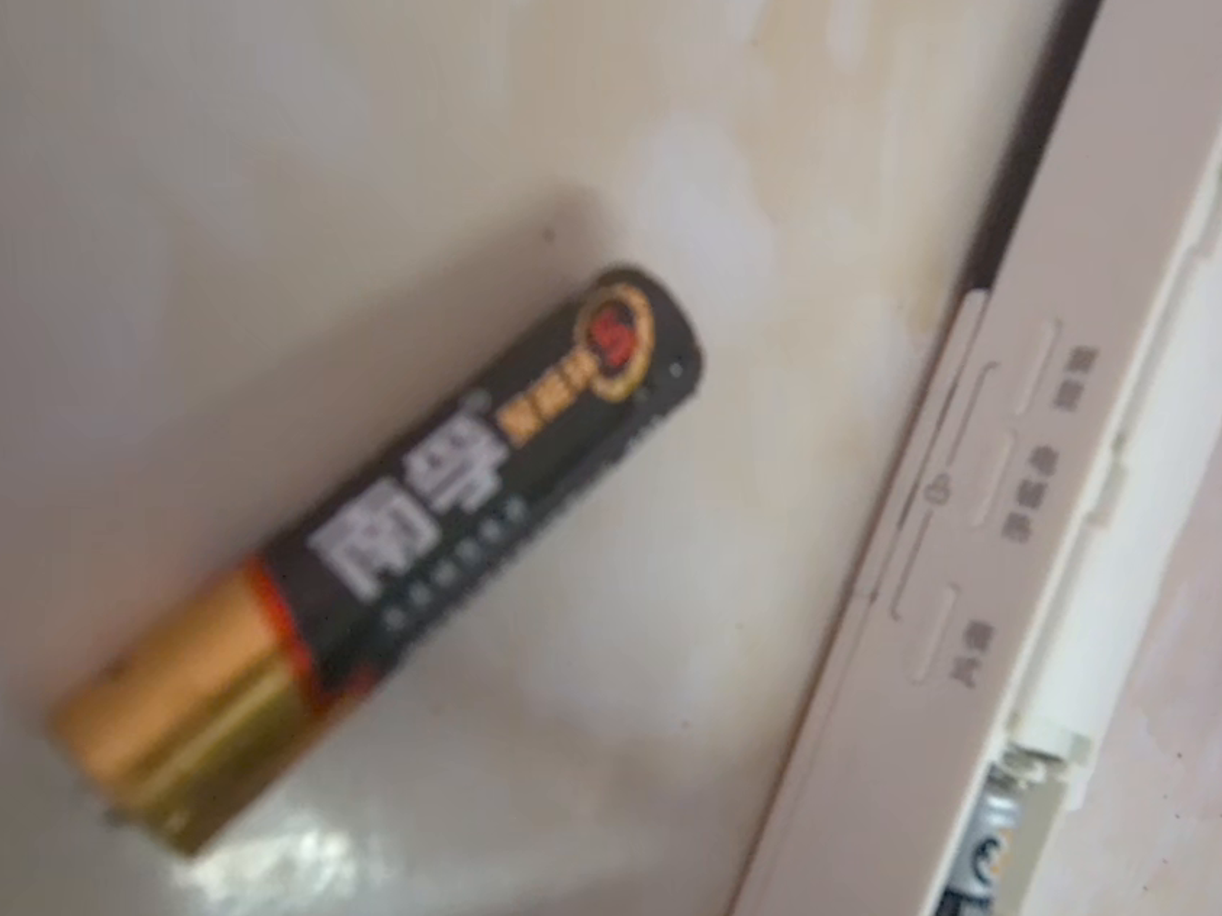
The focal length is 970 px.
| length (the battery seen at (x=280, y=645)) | 4.2 cm. |
